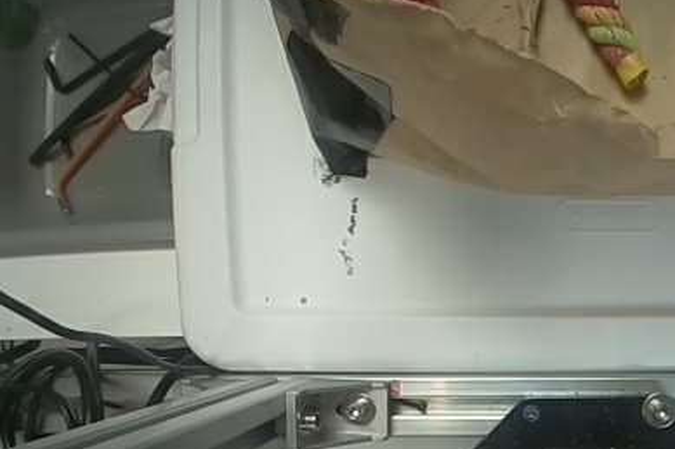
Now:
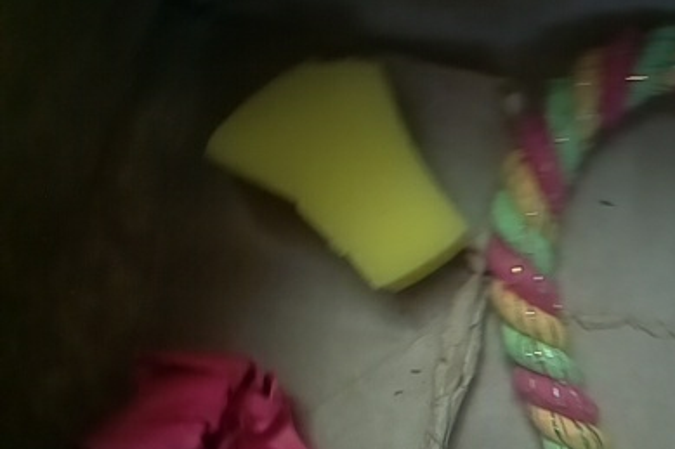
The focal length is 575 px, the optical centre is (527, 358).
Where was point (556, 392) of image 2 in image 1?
out of view
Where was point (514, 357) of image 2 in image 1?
out of view
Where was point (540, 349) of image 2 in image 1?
out of view
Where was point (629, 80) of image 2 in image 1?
out of view
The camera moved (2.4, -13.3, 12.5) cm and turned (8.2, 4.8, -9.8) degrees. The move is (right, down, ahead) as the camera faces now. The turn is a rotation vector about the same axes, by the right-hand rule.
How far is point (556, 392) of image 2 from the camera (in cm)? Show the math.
Same point in image 1: out of view, so can't triangulate
Depth by eye ≈ 15.8 cm
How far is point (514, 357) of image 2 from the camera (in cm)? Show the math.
Same point in image 1: out of view, so can't triangulate
Depth by eye ≈ 15.9 cm
